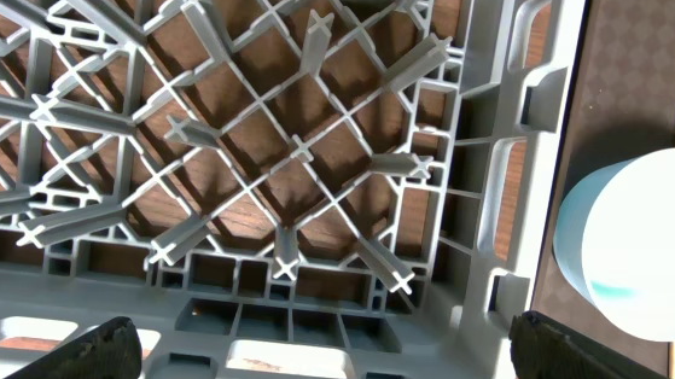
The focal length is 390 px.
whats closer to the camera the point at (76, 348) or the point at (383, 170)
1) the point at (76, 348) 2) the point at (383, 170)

1

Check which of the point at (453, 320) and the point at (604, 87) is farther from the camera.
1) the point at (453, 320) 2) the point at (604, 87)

2

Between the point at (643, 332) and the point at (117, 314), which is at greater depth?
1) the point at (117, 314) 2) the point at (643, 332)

2

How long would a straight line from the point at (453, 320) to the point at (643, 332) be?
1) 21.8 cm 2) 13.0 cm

2

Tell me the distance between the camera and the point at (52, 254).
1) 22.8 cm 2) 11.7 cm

1

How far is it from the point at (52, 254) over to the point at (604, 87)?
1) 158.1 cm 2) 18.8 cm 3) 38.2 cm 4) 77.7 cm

3

